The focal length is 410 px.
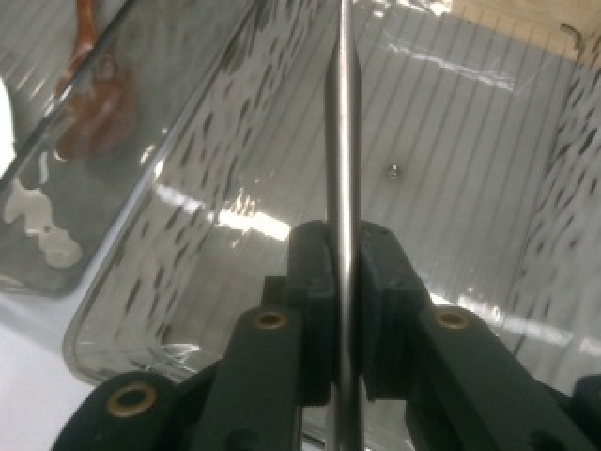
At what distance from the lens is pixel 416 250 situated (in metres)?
0.205

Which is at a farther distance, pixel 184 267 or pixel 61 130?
pixel 184 267

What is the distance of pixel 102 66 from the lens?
15.3 centimetres

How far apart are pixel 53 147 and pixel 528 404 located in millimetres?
161

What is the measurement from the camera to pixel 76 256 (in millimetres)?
191

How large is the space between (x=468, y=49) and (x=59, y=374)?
275mm

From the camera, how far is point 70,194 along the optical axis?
0.168 m

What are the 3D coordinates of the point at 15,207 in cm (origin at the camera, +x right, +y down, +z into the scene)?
(-10.1, -0.6, 14.4)

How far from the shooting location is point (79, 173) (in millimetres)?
168

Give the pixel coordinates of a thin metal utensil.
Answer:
[342,141]

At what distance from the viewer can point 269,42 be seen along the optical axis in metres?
0.183

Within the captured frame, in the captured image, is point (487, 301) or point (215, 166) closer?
point (215, 166)

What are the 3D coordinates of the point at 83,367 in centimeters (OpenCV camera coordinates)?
(-6.4, 4.2, 12.1)

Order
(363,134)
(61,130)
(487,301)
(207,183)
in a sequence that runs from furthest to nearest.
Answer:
(363,134) → (487,301) → (207,183) → (61,130)

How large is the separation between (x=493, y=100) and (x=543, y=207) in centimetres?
6.7

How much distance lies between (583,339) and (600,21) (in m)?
0.182

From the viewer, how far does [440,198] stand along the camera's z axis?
212mm

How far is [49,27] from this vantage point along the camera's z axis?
0.239 meters
